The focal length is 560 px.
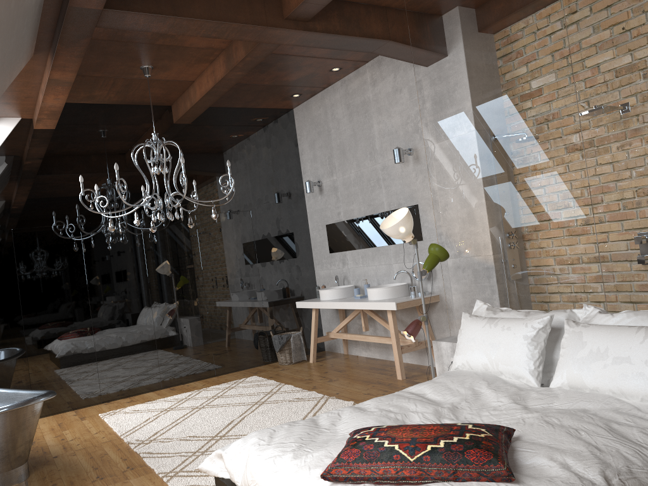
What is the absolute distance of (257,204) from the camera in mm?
7358

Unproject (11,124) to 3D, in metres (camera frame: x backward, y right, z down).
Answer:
(-5.93, -3.30, -1.25)

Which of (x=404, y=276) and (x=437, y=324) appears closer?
(x=437, y=324)

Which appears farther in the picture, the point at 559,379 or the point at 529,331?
the point at 529,331

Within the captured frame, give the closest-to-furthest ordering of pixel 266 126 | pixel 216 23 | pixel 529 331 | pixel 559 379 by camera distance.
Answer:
pixel 559 379 < pixel 529 331 < pixel 216 23 < pixel 266 126

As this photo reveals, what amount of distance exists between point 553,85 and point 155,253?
4.72 m

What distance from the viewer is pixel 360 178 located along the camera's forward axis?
6.59 m

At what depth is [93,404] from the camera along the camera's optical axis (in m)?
6.13

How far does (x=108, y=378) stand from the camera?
6.23 metres

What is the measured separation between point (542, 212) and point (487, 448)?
6.98ft

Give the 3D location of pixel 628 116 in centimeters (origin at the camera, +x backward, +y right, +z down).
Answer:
(-323, 175, -73)

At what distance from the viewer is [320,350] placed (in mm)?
7650

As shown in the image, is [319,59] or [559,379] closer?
[559,379]

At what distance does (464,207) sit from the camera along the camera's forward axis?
4376 mm

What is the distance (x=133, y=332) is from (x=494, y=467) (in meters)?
5.21

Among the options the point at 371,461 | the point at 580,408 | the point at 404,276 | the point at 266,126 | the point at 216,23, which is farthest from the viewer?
the point at 266,126

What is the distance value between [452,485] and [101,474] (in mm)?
2821

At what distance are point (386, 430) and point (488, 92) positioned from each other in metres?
2.70

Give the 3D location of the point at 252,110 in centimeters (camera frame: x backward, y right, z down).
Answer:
(-744, -94, -176)

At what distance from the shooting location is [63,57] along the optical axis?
14.1 feet

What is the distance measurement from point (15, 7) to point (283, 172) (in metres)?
4.61

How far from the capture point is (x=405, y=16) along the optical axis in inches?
196

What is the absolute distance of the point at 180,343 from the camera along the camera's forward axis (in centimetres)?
667
